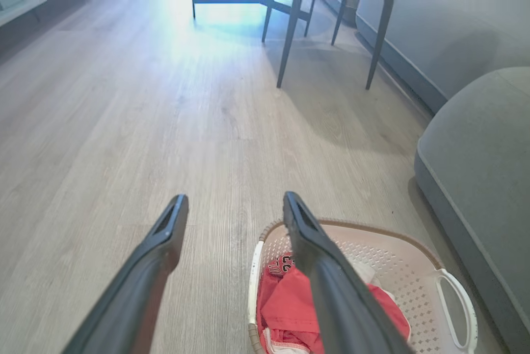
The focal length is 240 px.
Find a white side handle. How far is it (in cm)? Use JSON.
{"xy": [473, 330], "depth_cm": 29.1}
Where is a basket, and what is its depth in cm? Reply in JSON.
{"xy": [412, 274], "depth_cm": 39.9}
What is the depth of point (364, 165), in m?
0.714
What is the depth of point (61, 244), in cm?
52.5
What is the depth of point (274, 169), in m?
0.694
